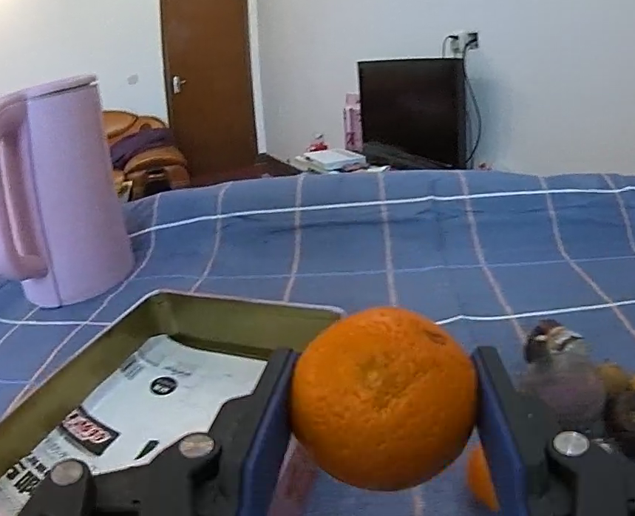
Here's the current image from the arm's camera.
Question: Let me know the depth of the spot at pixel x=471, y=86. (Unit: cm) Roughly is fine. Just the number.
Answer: 165

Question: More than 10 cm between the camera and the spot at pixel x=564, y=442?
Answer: No

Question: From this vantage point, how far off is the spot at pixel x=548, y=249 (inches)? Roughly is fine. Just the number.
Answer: 16

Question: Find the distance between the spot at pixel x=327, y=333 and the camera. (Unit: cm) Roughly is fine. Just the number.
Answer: 11

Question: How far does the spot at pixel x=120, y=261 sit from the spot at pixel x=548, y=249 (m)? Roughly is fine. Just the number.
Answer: 0.44

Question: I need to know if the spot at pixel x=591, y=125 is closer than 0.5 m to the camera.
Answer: No

